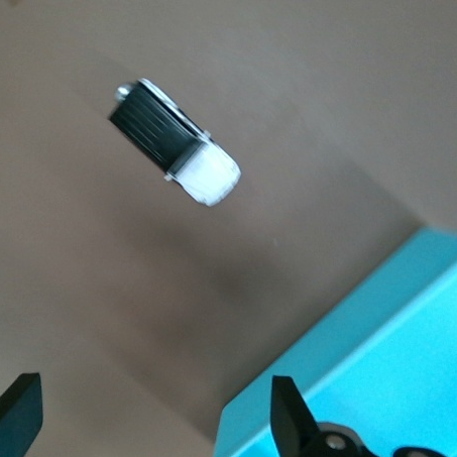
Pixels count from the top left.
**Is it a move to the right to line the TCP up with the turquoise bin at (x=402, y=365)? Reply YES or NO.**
YES

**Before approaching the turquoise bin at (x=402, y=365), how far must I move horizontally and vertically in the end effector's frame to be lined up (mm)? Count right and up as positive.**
243, -99

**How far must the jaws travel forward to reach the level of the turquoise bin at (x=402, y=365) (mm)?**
237

